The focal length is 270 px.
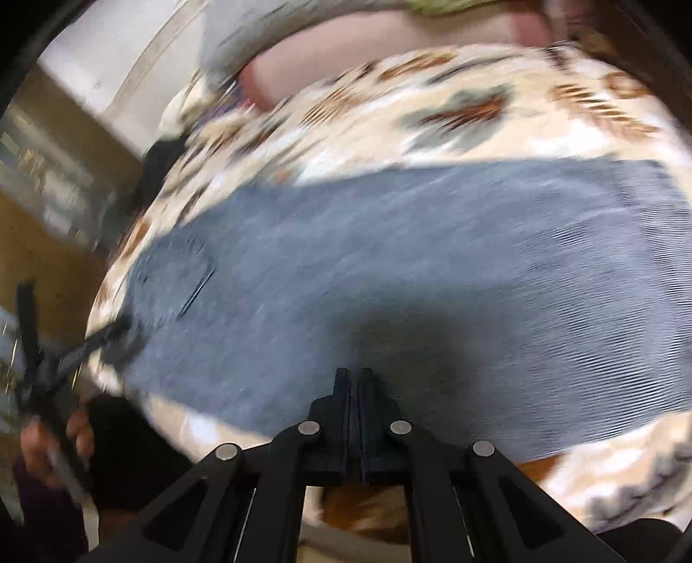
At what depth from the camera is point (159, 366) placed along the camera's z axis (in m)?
0.195

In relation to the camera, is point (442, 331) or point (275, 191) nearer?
point (442, 331)

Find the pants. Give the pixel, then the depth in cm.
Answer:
(411, 282), 13.9 cm

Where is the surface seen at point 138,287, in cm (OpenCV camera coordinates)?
(-26.2, -2.2, 25.1)

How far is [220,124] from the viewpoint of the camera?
1.867ft

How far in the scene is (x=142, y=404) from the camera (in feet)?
0.792

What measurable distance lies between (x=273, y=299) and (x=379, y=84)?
39.5cm

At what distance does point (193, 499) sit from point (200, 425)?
181 mm

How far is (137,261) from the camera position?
29.1 cm

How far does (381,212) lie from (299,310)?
0.084m

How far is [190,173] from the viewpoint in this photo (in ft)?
1.722

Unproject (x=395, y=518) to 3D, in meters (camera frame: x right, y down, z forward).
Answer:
(0.023, 0.112, 0.105)

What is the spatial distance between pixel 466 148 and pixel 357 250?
0.455ft

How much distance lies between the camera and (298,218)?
0.687ft

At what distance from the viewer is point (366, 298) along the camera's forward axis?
0.480ft

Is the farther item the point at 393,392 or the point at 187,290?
the point at 187,290

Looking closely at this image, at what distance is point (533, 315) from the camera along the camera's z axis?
0.338 ft

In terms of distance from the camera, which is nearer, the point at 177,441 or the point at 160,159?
the point at 177,441

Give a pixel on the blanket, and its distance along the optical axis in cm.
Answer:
[475,108], 20.1 cm
